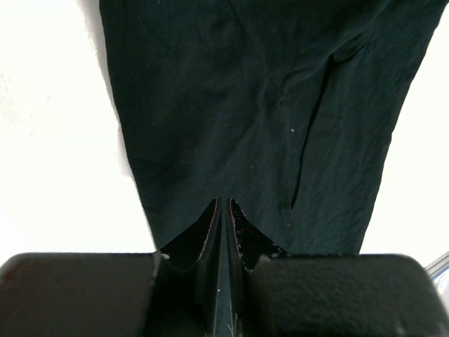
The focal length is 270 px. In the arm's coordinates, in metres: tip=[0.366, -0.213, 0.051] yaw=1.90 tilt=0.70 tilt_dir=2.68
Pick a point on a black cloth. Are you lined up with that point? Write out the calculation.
Black cloth: pixel (245, 105)
Spot straight below the gripper: (195, 191)
Error right in the image ~ 0.035 m
Error up in the image ~ 0.052 m
Image right, in the arm's axes = (cos(yaw), sin(yaw)) = (cos(1.90), sin(1.90)) = (-0.323, 0.946)
Image up, in the arm's axes = (-sin(yaw), cos(yaw)) = (-0.946, -0.323)
Move = error right * image right + error up * image up = 0.035 * (-0.323, 0.946) + 0.052 * (-0.946, -0.323) = (-0.060, 0.016) m
Target = tip + move = (0.366, -0.213) + (-0.060, 0.016) = (0.306, -0.197) m
Length of the move = sqrt((-0.060)**2 + 0.016**2) = 0.062 m
Lined up (within 0.02 m)? 0.062 >= 0.02, so no
